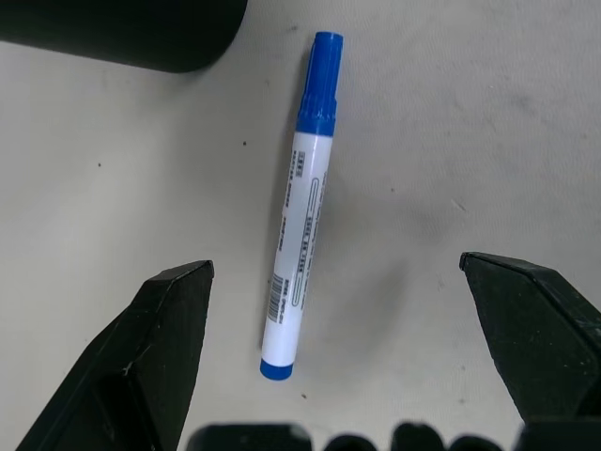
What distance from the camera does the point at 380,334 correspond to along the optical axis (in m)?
0.139

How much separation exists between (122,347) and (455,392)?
11.8 cm

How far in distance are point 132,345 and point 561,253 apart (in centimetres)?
12.0

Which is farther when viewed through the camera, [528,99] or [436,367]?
[436,367]

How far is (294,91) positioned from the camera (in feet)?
0.420

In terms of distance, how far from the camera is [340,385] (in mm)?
150

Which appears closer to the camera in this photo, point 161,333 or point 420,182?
point 161,333

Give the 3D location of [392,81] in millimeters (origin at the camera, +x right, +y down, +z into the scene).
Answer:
(29, -47, 117)

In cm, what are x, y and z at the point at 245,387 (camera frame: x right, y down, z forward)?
(-2.4, 7.2, 16.8)

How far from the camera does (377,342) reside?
140mm

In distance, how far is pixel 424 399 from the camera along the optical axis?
0.138 meters

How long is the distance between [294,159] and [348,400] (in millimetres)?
99

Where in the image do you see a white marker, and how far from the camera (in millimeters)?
[300, 202], 132 millimeters

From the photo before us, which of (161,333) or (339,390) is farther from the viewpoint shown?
(339,390)

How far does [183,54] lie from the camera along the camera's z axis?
0.126 m

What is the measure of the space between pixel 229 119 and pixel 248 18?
0.115 ft

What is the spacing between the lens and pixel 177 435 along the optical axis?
0.074 m

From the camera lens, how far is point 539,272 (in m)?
0.077
